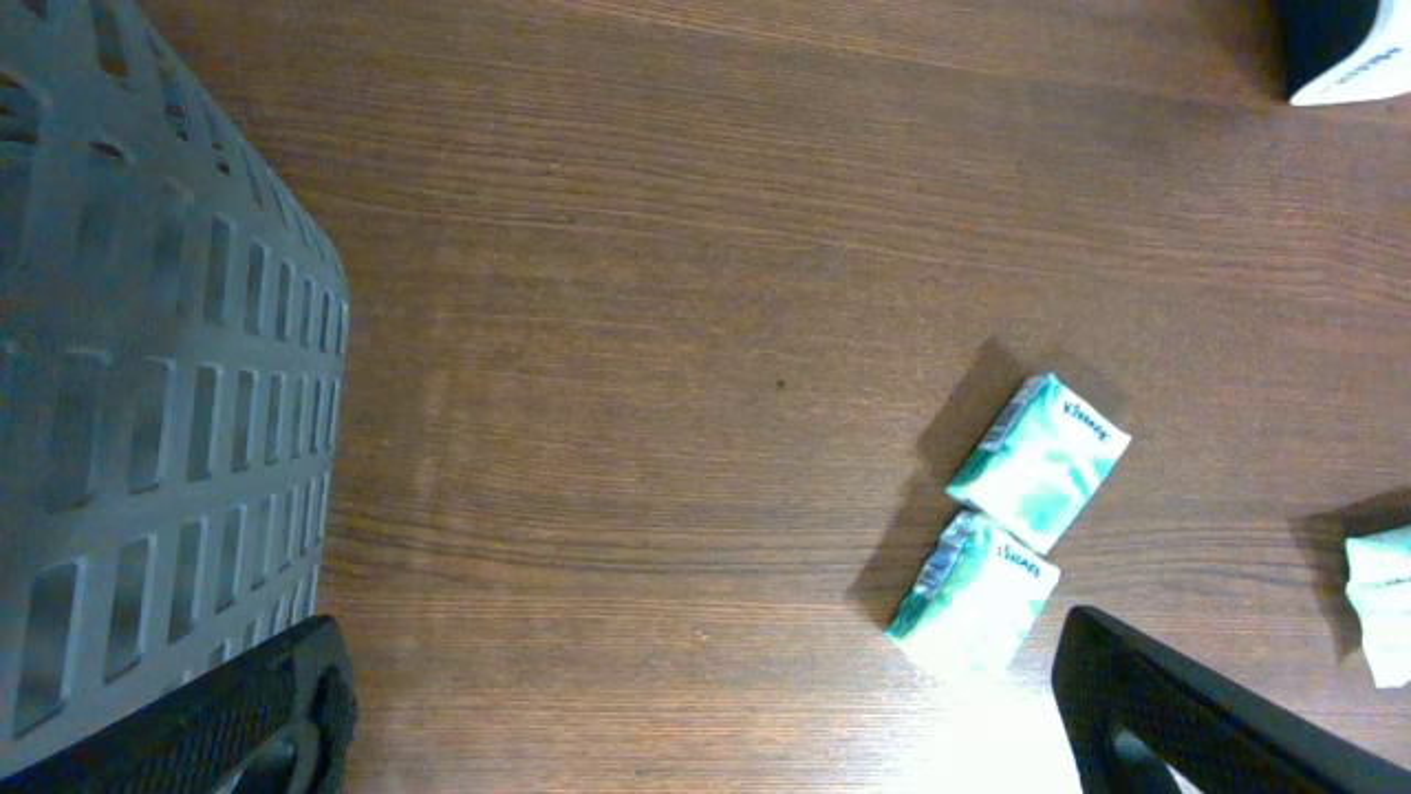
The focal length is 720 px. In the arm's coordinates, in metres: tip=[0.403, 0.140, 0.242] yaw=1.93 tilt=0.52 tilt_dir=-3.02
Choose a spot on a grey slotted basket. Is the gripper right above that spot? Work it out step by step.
Grey slotted basket: pixel (153, 398)
Going straight down, the gripper lands at: (635, 493)
Error right in the image ≈ -0.104 m
Error up in the image ≈ 0.035 m
Image right, in the arm's axes = (cos(yaw), sin(yaw)) = (cos(1.93), sin(1.93)) = (-0.352, 0.936)
Image up, in the arm's axes = (-sin(yaw), cos(yaw)) = (-0.936, -0.352)
Move = error right × image right + error up × image up = -0.104 × (-0.352, 0.936) + 0.035 × (-0.936, -0.352) = (0.004, -0.110) m
Goal = tip + move = (0.403, 0.140) + (0.004, -0.110) = (0.407, 0.030) m
Distance to move = √(0.004² + (-0.110)²) = 0.110 m
Lined up (within 0.02 m)? 0.110 ≥ 0.02, so no
